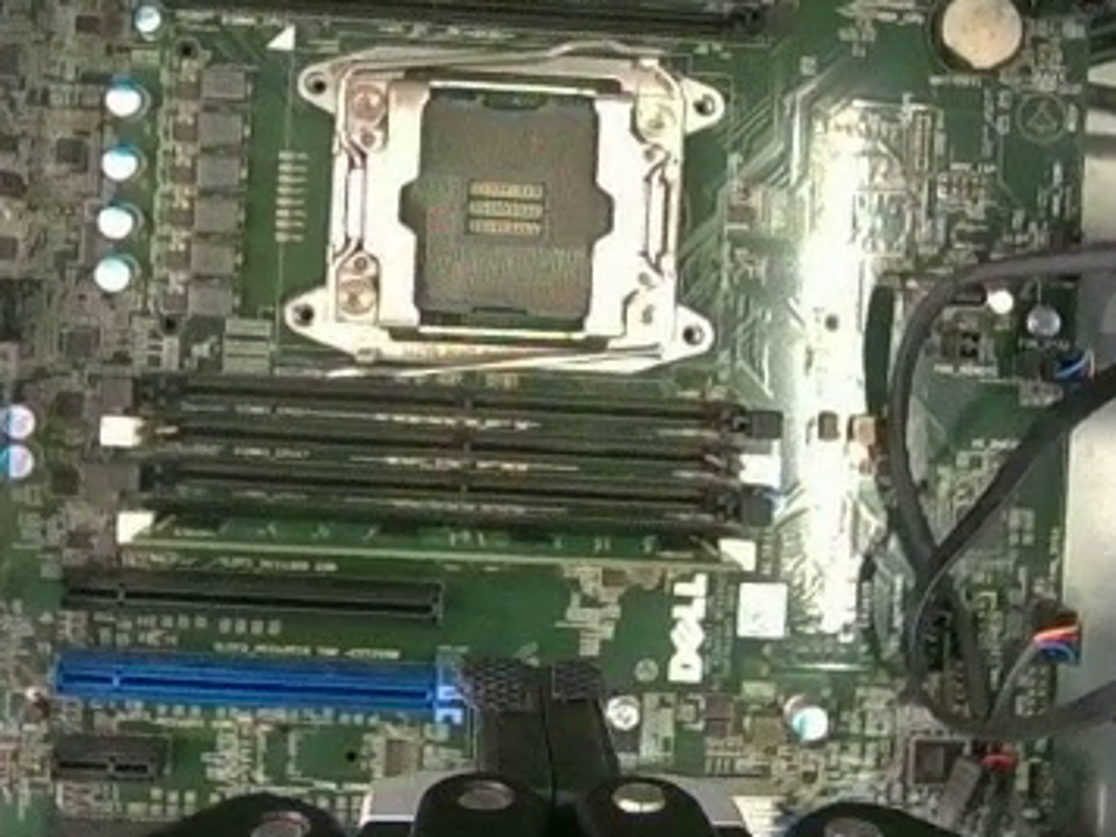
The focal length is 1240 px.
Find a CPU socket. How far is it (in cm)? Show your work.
Position in the image: (500, 183)
Endpoints: (335, 201), (679, 215)
Apparent size = sqrt((679 - 335)^2 + (215 - 201)^2) = 344 px
Physical size ≈ 8.4 cm
Depth = focal length * physical size / apparent size = 1240 * 8.4 / 344 = 30.3 cm
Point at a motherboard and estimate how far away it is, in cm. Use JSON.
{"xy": [396, 239], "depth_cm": 29.6}
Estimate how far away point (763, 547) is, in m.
0.306
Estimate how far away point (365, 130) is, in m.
0.300
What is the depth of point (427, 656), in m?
0.303
